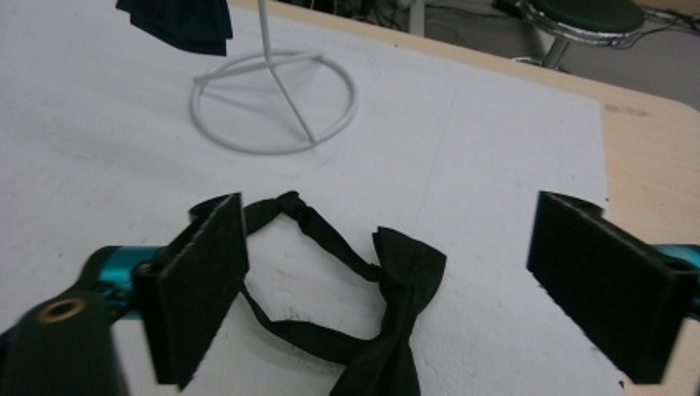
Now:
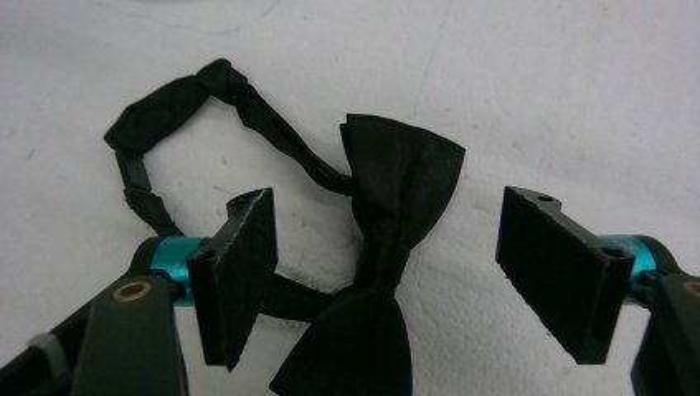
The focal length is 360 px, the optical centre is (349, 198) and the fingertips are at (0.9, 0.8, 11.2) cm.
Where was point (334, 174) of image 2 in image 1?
[367, 263]
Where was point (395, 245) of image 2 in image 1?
[409, 307]
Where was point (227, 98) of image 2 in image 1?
[293, 214]
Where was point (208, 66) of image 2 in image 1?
[285, 194]
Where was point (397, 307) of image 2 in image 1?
[410, 353]
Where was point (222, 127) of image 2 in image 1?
[285, 234]
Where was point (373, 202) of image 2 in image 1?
[394, 279]
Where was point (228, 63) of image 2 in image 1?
[297, 194]
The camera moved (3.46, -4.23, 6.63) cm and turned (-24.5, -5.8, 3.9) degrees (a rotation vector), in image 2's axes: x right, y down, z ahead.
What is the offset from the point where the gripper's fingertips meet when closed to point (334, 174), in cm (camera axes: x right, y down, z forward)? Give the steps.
In image 1: (367, 263)
Lens distortion: small
Without the rotation = (367, 263) rotated by (24.5, 5.8, -3.9) degrees = (404, 104)
Shift in x = 404 − 334 = 70 px
Pixels from centre = 404 − 349 = 55 px
Depth = (focal length × move right − pixels from centre × move ahead) ÷ shift = (360 × 3.46 − 55 × 6.63) ÷ 70 = (1245.6 − 364.65) ÷ 70 = 880.95 ÷ 70 = 12.6 cm
Right of the camera = (x − centre x) × depth ÷ focal length = (334 − 349) × 12.6 ÷ 360 = -0.5 cm
Down from the camera = (y − centre y) × depth ÷ focal length = (174 − 198) × 12.6 ÷ 360 = -0.8 cm
Offset = (right, down, depth) − fingertips = (-0.5, -0.8, 12.6) − (0.9, 0.8, 11.2) = (-1.4, -1.6, 1.4) cm
Between the fingers? no
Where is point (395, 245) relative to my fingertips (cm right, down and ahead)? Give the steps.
In image 1: (409, 307)
Lens distortion: small
Without the rotation = (409, 307) rotated by (24.5, 5.8, -3.9) degrees = (447, 145)
Shift in y = 145 − 245 = -100 px
Pixels from centre = 145 − 198 = -53 px
Depth = (focal length × move down − pixels from centre × move ahead) ÷ shift = (360 × (-4.23) − (-53) × 6.63) ÷ (-100) = (-1522.8 − (-351.39)) ÷ (-100) = -1171.41 ÷ (-100) = 11.7 cm
Right of the camera = (x − centre x) × depth ÷ focal length = (395 − 349) × 11.7 ÷ 360 = 1.5 cm
Down from the camera = (y − centre y) × depth ÷ focal length = (245 − 198) × 11.7 ÷ 360 = 1.5 cm
Offset = (right, down, depth) − fingertips = (1.5, 1.5, 11.7) − (0.9, 0.8, 11.2) = (0.6, 0.7, 0.5) cm
Between the fingers? yes
